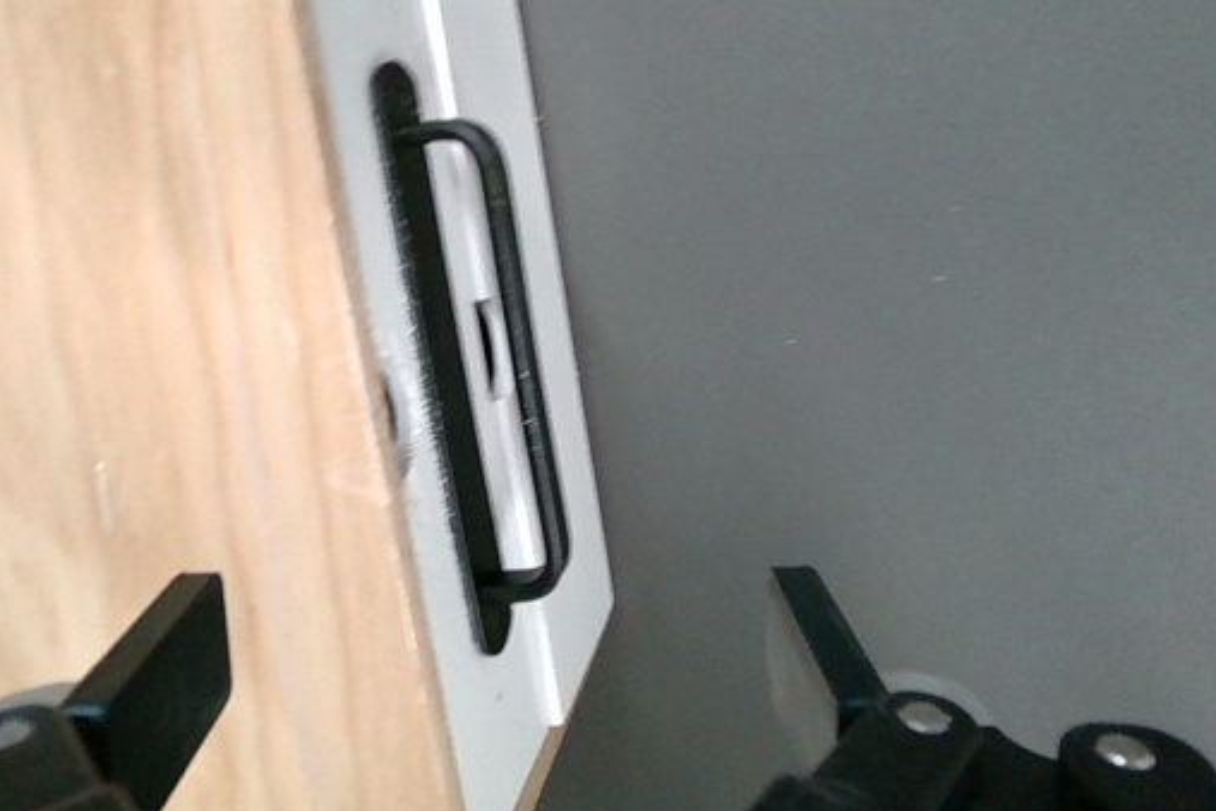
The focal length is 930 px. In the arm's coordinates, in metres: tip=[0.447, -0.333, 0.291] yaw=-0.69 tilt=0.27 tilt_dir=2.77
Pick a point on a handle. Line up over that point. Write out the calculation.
Handle: at (500, 586)
Going straight down, the gripper lands at: (698, 302)
Offset right in the picture ≈ -0.050 m
Offset up in the picture ≈ -0.071 m
Picture right, in the arm's axes = (cos(yaw), sin(yaw)) = (cos(-0.69), sin(-0.69)) = (0.771, -0.637)
Picture up, in the arm's axes = (-sin(yaw), cos(yaw)) = (0.637, 0.771)
Move = offset right · picture right + offset up · picture up = -0.050 · (0.771, -0.637) + (-0.071) · (0.637, 0.771) = (-0.084, -0.023) m
Target = tip + move = (0.447, -0.333) + (-0.084, -0.023) = (0.363, -0.356) m
Length of the move = √((-0.084)² + (-0.023)²) = 0.087 m
Lined up to begin with (within 0.02 m)? 0.087 ≥ 0.02, so no
